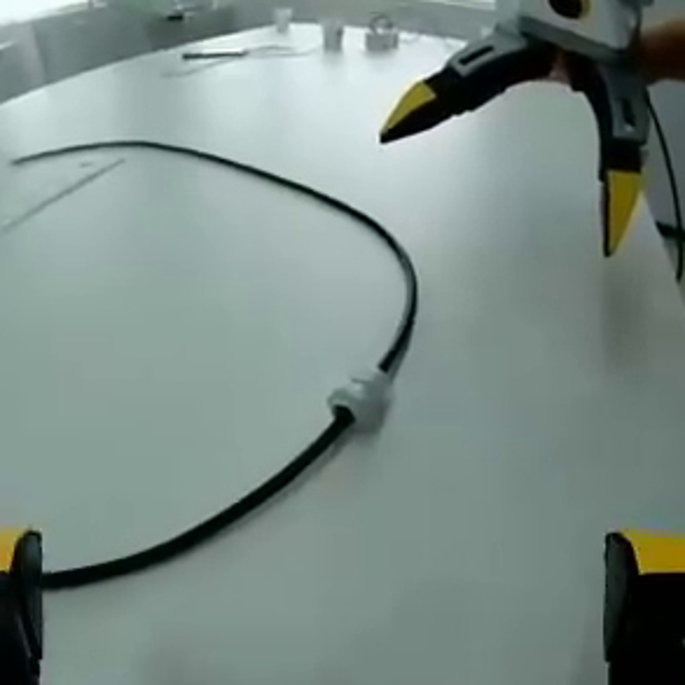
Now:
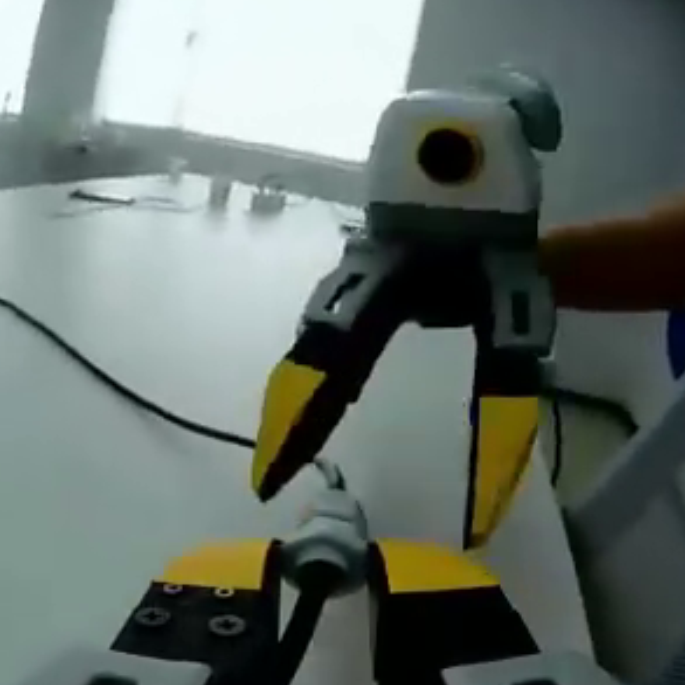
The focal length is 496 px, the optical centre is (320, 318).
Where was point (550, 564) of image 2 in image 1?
[679, 357]
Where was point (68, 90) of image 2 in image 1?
out of view
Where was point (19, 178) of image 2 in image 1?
[121, 53]
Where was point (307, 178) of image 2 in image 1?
[415, 16]
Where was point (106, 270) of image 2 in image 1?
[237, 112]
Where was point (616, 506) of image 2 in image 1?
out of view
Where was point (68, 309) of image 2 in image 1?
[209, 148]
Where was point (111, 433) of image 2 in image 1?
[274, 241]
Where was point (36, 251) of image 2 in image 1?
[162, 107]
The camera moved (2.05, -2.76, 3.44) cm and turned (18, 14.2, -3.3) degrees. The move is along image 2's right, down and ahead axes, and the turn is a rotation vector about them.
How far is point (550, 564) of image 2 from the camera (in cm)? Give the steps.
Same point in image 1: (679, 357)
Lens distortion: too large to triangulate
Depth by eye ~ 26.0 cm
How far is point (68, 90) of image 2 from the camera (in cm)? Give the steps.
Same point in image 1: out of view, so can't triangulate
Depth by eye ~ 252.6 cm
